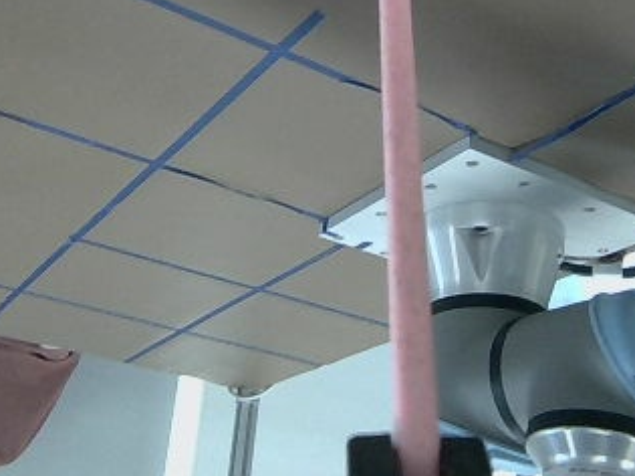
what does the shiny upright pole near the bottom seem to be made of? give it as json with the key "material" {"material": "metal"}
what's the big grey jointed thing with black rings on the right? a robot arm
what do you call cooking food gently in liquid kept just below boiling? simmering
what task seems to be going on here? holding up a long pink stick
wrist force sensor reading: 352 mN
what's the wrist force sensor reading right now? the wrist force sensor reads 352 mN.
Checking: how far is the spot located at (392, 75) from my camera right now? approx. 18.2 centimetres
